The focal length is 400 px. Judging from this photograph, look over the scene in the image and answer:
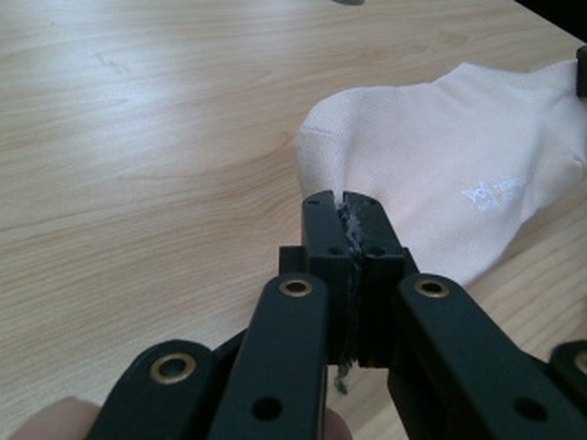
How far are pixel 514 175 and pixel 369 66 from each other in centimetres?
19.1

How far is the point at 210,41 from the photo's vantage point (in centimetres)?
28.1

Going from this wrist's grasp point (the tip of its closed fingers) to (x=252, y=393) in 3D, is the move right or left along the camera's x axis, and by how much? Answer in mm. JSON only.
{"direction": "left", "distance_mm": 17}

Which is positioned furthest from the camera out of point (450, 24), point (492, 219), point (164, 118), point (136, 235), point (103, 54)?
point (450, 24)

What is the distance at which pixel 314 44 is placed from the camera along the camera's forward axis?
311 mm

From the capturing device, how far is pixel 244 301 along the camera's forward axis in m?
0.162

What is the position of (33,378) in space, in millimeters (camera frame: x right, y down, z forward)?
(-84, 52, 130)

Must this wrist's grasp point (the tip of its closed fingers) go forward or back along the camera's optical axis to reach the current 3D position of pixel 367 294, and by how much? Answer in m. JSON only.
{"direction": "back", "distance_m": 0.032}

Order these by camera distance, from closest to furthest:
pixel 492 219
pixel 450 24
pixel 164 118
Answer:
pixel 492 219, pixel 164 118, pixel 450 24

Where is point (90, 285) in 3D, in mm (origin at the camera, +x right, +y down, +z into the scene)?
(-78, 25, 153)

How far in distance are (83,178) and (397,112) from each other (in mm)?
141

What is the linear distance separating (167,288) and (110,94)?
0.424 ft

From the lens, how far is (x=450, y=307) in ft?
0.221

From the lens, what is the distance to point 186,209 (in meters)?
0.185

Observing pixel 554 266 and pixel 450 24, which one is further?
pixel 450 24

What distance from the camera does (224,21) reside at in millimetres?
305

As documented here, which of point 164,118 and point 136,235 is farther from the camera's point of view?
point 164,118

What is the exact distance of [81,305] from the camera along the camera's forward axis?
14.8cm

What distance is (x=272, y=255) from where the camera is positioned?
179mm

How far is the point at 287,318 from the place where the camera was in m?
0.065

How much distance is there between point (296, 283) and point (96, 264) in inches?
4.54

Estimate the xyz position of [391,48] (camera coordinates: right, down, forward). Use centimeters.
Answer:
(8.3, -14.6, 33.6)

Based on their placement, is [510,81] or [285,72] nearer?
[510,81]

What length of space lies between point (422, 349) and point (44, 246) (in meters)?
0.154

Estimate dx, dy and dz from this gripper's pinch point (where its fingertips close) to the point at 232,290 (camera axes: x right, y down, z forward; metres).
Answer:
(-0.036, 0.021, 0.051)

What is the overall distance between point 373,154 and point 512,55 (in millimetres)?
340

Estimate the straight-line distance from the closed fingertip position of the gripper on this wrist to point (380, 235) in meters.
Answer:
0.028
